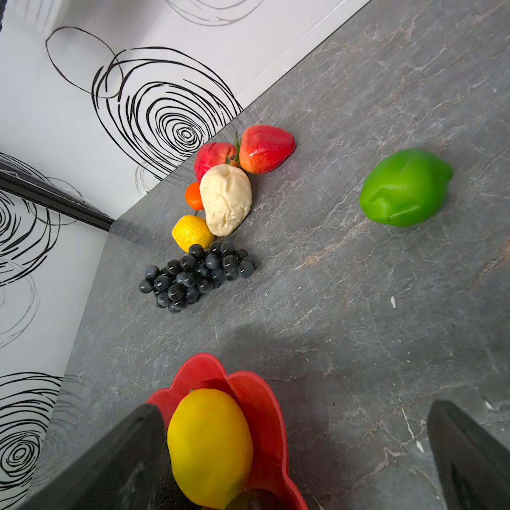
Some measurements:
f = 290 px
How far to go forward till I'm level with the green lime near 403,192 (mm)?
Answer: 138 mm
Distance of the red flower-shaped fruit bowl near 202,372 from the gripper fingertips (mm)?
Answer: 205 mm
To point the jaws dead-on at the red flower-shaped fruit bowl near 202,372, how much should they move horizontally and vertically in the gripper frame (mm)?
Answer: 89 mm left, 128 mm down
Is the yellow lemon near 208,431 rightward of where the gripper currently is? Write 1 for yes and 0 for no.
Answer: 0
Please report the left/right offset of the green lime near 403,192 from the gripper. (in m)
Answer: 0.076 m right
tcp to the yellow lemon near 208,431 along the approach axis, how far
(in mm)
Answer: 80 mm
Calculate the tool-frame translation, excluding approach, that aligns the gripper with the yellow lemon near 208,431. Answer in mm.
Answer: 70 mm left, 129 mm down
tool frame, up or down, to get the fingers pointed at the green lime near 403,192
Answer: up
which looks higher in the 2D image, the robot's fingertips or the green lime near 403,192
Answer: the green lime near 403,192
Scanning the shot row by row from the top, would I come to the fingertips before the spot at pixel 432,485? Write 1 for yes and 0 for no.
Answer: 1
